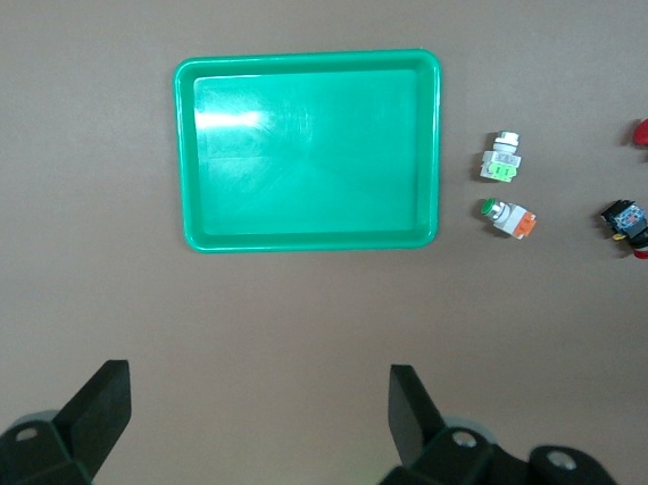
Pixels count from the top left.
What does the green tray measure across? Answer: ~13.3 inches
